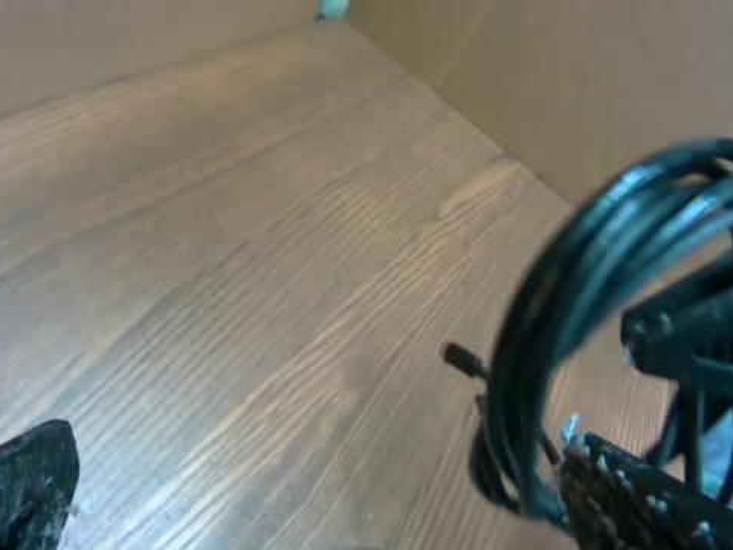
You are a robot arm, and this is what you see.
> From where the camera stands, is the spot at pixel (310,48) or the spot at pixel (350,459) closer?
the spot at pixel (350,459)
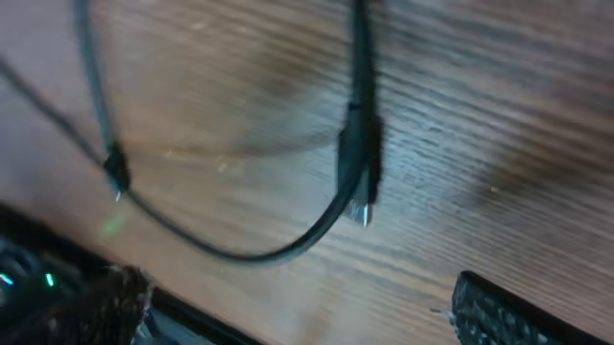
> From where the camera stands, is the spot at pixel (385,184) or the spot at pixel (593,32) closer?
the spot at pixel (593,32)
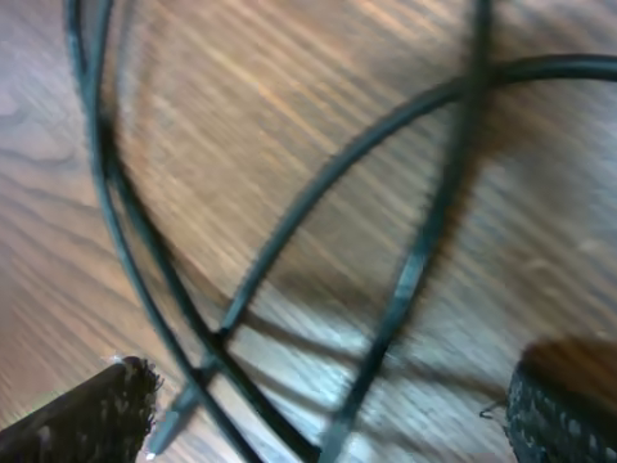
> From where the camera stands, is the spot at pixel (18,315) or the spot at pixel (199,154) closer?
the spot at pixel (199,154)
